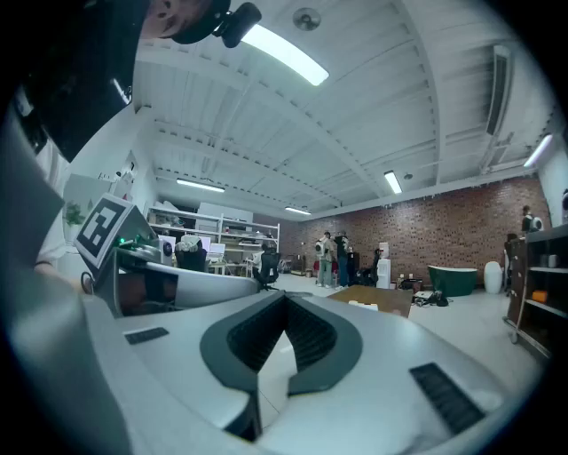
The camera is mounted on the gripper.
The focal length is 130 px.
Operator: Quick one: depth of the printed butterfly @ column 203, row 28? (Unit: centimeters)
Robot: not in the image
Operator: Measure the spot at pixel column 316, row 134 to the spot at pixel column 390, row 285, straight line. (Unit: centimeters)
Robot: ~384 cm
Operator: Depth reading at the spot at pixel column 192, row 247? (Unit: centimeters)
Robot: ~165 cm
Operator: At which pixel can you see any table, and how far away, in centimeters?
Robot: column 377, row 299, 78 cm
